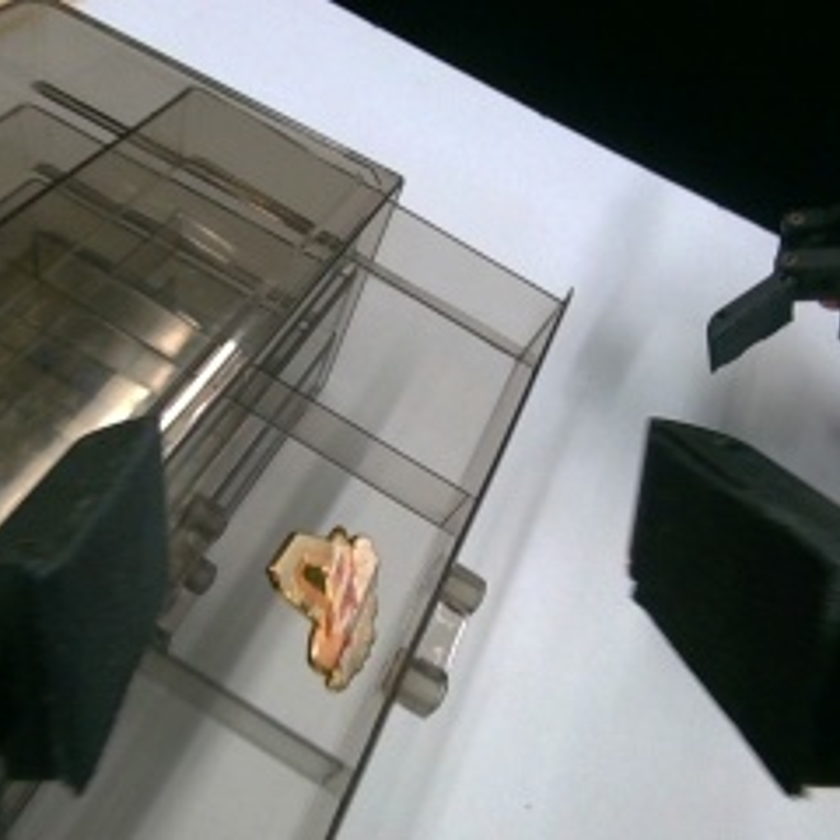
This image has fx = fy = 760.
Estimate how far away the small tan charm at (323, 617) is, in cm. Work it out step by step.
Actual size: about 3.1 cm
Edges: (323, 537), (323, 677)
Size in pixels = 677 - 537 = 140 px
Depth = focal length * actual size / size in pixels = 760 * 3.1 / 140 = 16.8 cm
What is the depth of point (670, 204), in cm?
45.5
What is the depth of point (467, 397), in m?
0.326
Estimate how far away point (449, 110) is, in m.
0.451
